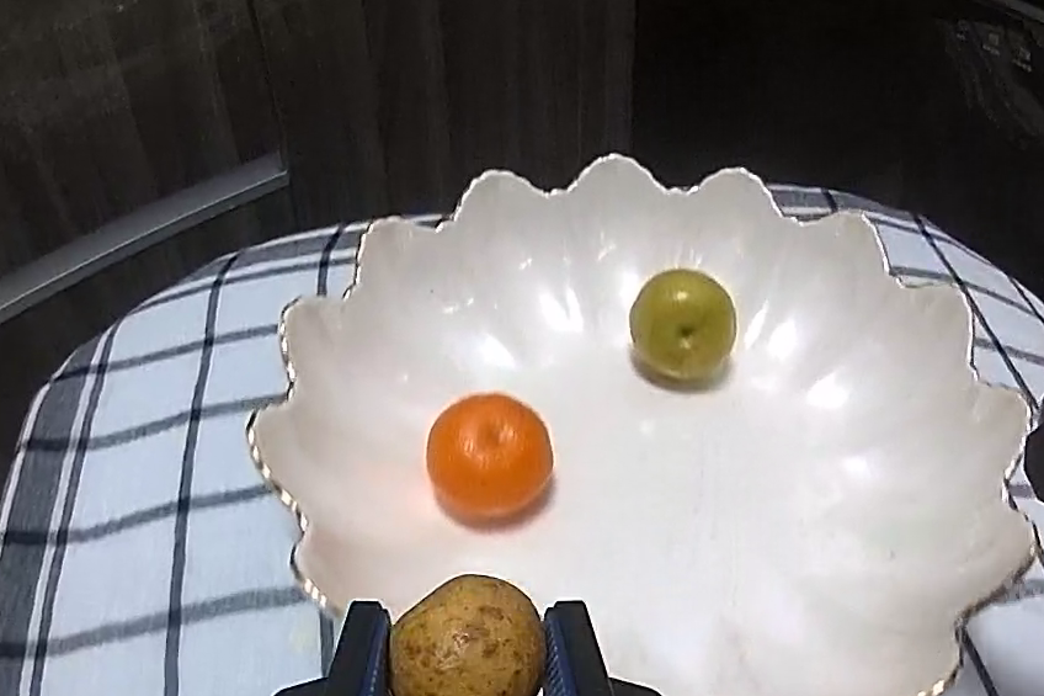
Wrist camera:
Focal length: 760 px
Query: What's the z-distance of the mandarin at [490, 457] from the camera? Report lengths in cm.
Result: 26.9 cm.
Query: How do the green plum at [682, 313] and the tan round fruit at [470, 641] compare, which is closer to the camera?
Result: The tan round fruit.
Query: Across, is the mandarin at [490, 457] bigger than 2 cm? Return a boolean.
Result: True
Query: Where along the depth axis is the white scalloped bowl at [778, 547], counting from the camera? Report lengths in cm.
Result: 26.9 cm.
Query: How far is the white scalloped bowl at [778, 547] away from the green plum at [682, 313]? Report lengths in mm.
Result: 104 mm.
